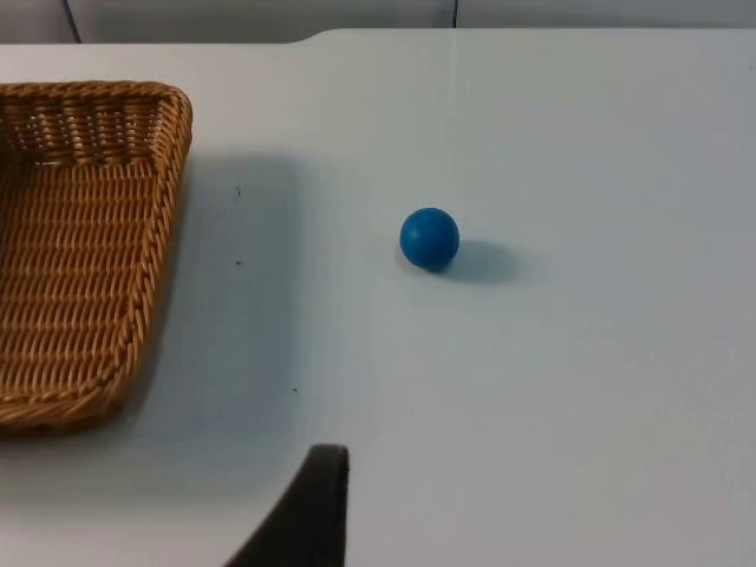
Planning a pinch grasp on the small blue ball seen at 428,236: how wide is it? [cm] It measures about 4.4 centimeters.
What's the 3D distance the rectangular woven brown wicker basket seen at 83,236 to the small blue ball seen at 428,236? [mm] Just about 253 millimeters.
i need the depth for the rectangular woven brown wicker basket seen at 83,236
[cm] Depth: 53.2 centimeters.
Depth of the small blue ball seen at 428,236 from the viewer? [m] 0.492 meters.
